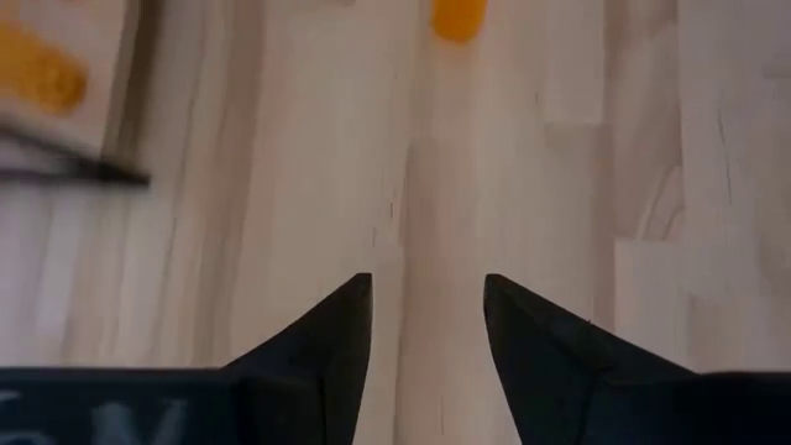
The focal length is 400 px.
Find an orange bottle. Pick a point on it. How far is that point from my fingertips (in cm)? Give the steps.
Where the fingertips would meet: at (435, 296), depth ≈ 11.0 cm
Orange bottle: at (457, 20), depth ≈ 27.1 cm
Forward = object depth - fingertip depth = 27.1 - 11.0 = 16.1 cm
Right of the fingertips ≈ 3.1 cm
Down from the fingertips ≈ -16.0 cm
Total distance = √(forward² + right² + down²) = √(16.1² + 3.1² + (-16.0)²) = 22.9 cm
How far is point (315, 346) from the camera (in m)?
0.066
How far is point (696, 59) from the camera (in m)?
0.277
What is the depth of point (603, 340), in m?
0.070
